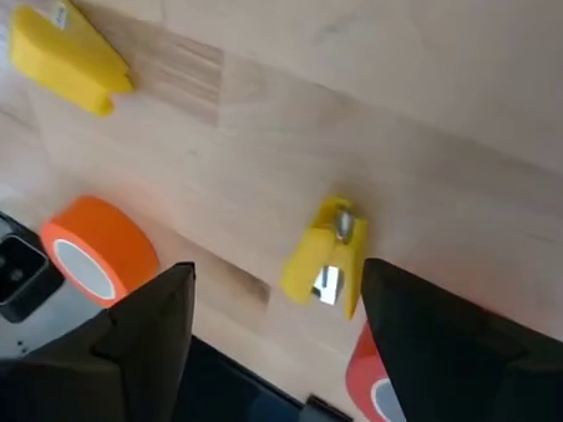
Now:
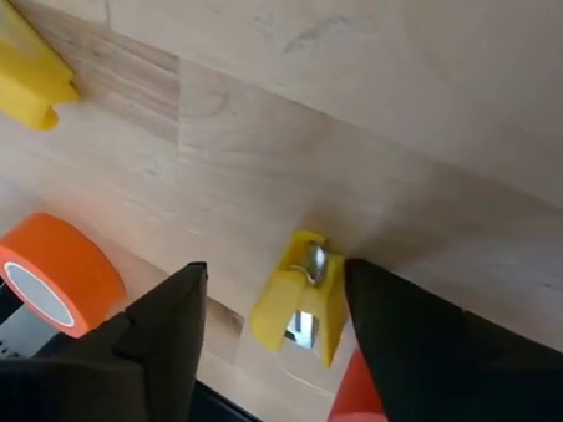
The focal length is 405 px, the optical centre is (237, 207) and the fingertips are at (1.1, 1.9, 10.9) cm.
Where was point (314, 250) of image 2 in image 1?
[341, 213]
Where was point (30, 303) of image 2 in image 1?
[73, 278]
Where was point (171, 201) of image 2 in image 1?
[209, 178]
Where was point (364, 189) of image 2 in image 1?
[382, 160]
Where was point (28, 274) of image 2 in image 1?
[76, 249]
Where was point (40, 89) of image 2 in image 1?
[101, 80]
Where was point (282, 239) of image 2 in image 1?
[310, 208]
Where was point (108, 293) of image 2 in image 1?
[145, 266]
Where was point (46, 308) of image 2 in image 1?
[89, 282]
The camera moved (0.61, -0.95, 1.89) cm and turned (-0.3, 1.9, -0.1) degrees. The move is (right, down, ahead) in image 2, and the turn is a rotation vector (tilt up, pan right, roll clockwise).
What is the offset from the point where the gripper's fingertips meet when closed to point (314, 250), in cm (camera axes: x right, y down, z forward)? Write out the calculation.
In image 1: (341, 213)
Lens distortion: small
With the camera's turn undone = (341, 213) rotated by (0.3, -1.9, 0.1) degrees = (327, 211)
Shift in y = 211 - 250 = -39 px
Pixels from centre = 211 - 207 = 4 px
Depth = (focal length · move down - pixels from centre · move ahead) / shift = (405 · (-0.95) - 4 · 1.89) / (-39) = (-384.75 - 7.56) / (-39) = -392.31 / (-39) = 10.1 cm
Right of the camera = (x - centre x) · depth / focal length = (314 - 237) · 10.1 / 405 = 1.9 cm
Down from the camera = (y - centre y) · depth / focal length = (250 - 207) · 10.1 / 405 = 1.1 cm
From the fingertips = (right, down, depth) - fingertips = (1.9, 1.1, 10.1) - (1.1, 1.9, 10.9) = (0.8, -0.8, -0.8) cm
Between the fingers? maybe
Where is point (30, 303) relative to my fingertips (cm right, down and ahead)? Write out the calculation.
In image 1: (73, 278)
Lens distortion: small
With the camera's turn undone = (73, 278) rotated by (0.3, -1.9, 0.1) degrees = (57, 277)
Shift in x = 57 - 30 = 27 px
Pixels from centre = 57 - 237 = -180 px
Depth = (focal length · move right - pixels from centre · move ahead) / shift = (405 · 0.61 - (-180) · 1.89) / 27 = (247.05 - (-340.2)) / 27 = 587.25 / 27 = 21.8 cm
Right of the camera = (x - centre x) · depth / focal length = (30 - 237) · 21.8 / 405 = -11.1 cm
Down from the camera = (y - centre y) · depth / focal length = (303 - 207) · 21.8 / 405 = 5.2 cm
From the fingertips = (right, down, depth) - fingertips = (-11.1, 5.2, 21.8) - (1.1, 1.9, 10.9) = (-12.2, 3.3, 10.9) cm
Between the fingers? no
